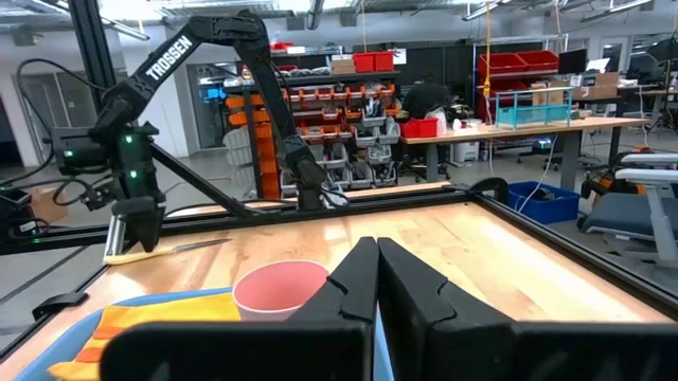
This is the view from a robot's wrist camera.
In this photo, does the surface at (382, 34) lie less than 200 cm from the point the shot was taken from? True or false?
False.
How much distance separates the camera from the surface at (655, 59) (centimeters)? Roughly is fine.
402 cm.
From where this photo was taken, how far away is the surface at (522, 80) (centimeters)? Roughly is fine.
351 cm.
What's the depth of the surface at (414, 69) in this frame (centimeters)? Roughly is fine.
359 cm.
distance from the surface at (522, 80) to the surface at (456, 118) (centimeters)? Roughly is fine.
164 cm.
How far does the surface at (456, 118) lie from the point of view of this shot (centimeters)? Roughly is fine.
243 cm.
